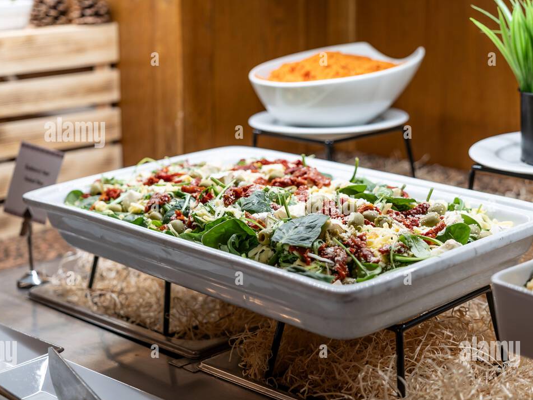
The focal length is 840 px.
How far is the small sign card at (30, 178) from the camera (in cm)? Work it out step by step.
Endpoints: (42, 147), (23, 217)
Physical size ≈ 20.8 cm
Apparent size = √((42 − 23)² + (217 − 147)²) = 73 px
Distance = focal length × physical size ÷ apparent size = 840 × 20.8 ÷ 73 = 239.3 cm
